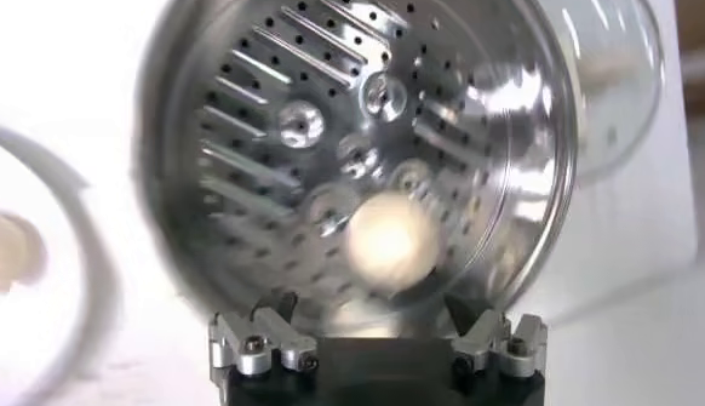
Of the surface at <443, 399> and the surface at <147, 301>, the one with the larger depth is the surface at <147, 301>.
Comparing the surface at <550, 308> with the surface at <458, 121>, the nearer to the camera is the surface at <458, 121>.
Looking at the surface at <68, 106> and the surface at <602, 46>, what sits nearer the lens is the surface at <68, 106>.
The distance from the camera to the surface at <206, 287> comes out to 28.0cm.
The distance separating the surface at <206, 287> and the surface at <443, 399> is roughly 20.1cm.
